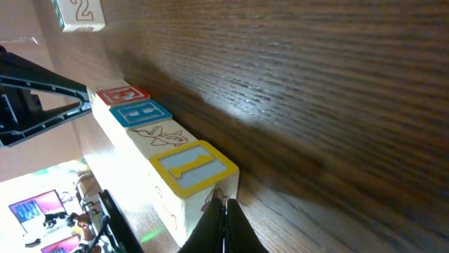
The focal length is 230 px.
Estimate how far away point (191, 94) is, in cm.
11.8
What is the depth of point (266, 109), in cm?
8.2
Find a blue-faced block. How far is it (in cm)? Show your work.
Location: (141, 113)
Edge pixels: (116, 118), (164, 108)
Span in pixels = √((164 - 116)² + (118 - 108)²) = 49 px
Physical span ≈ 2.9 cm
Distance = focal length · physical span / span in pixels = 230 · 2.9 / 49 = 13.6 cm
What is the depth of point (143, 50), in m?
0.150
